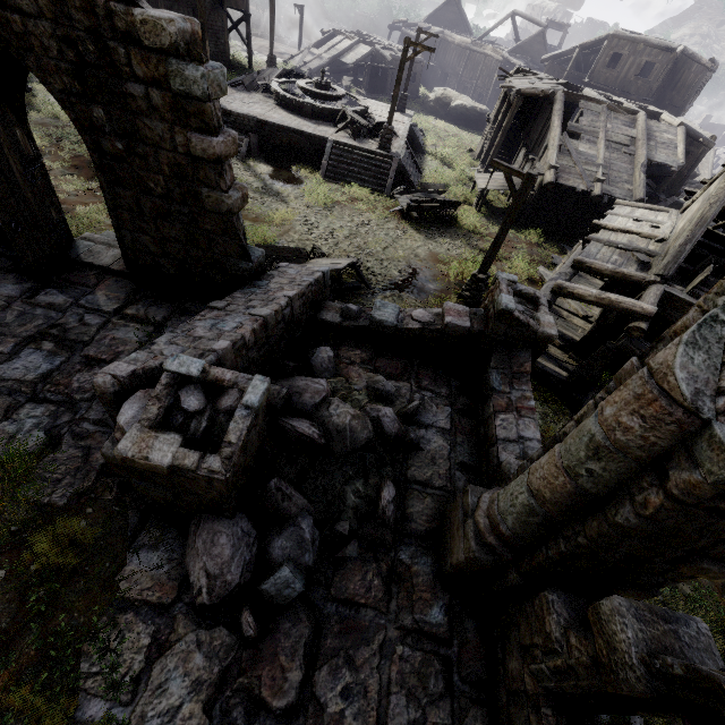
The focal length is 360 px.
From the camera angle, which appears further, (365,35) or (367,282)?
(365,35)

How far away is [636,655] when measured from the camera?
297 centimetres

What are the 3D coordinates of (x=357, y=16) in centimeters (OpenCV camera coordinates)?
(-104, -7029, 7362)

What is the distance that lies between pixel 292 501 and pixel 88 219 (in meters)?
14.2

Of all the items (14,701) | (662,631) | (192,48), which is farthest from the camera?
(192,48)

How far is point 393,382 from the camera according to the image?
26.6 feet

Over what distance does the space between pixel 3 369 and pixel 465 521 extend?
8.24 meters

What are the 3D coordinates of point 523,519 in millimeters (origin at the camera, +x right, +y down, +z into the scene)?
(1880, 1828, 4223)

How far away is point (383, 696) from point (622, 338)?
10073 millimetres

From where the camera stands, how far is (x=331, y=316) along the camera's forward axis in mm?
8766

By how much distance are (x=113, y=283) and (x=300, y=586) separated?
7.89 m

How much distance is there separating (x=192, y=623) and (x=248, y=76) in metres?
28.8

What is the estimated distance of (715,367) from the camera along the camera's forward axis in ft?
8.76

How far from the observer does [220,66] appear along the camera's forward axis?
19.8ft

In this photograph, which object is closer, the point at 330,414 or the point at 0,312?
the point at 330,414

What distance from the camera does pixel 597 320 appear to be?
14.0m

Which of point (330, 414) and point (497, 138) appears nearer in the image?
point (330, 414)

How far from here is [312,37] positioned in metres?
69.6

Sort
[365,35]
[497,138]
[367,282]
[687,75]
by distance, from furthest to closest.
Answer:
[365,35]
[687,75]
[497,138]
[367,282]

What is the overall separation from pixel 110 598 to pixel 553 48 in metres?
66.9

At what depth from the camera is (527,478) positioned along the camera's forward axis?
165 inches

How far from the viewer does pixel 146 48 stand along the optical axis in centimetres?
554

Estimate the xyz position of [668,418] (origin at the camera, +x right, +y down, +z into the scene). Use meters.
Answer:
(2.36, 0.43, 2.79)
